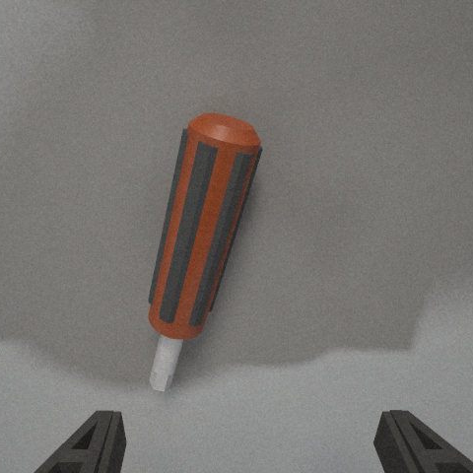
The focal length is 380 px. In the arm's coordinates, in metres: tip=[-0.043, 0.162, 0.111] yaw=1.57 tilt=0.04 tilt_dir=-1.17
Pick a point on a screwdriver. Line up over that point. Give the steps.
Screwdriver: pixel (198, 231)
Spot straight below the gripper: (245, 320)
Offset right in the picture ≈ -0.016 m
Offset up in the picture ≈ 0.051 m
Picture right, in the arm's axes = (cos(yaw), sin(yaw)) = (cos(1.57), sin(1.57)) = (0.001, 1.000)
Picture up, in the arm's axes = (-sin(yaw), cos(yaw)) = (-1.000, 0.001)
Move = offset right · picture right + offset up · picture up = -0.016 · (0.001, 1.000) + 0.051 · (-1.000, 0.001) = (-0.051, -0.016) m
Goal = tip + move = (-0.043, 0.162) + (-0.051, -0.016) = (-0.094, 0.146) m
Distance to move = √((-0.051)² + (-0.016)²) = 0.053 m
Lined up before the move (within 0.02 m)? 0.053 ≥ 0.02, so no
